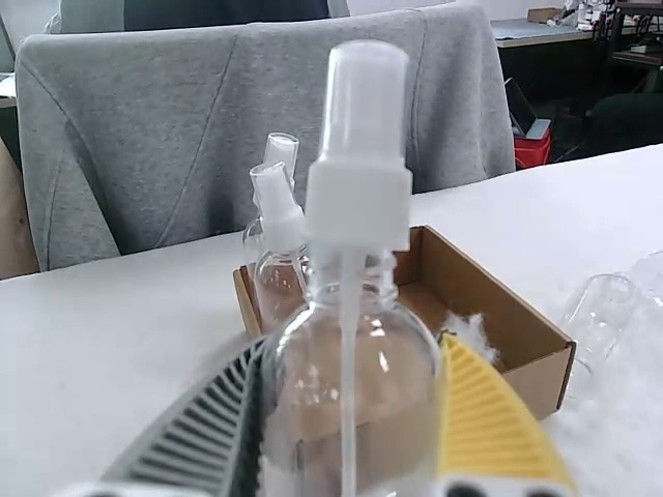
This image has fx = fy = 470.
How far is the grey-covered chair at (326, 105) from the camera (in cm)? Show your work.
Real size ≈ 50.9 cm
Opposite edges: (22, 156), (501, 76)
Size in the image = √((501 − 22)² + (156 − 76)²) = 486 px
Distance from the camera = focal length × real size ÷ size in the image = 470 × 50.9 ÷ 486 = 49.2 cm
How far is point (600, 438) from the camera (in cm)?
24.8
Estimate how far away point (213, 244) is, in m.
0.474
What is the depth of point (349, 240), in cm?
9.7
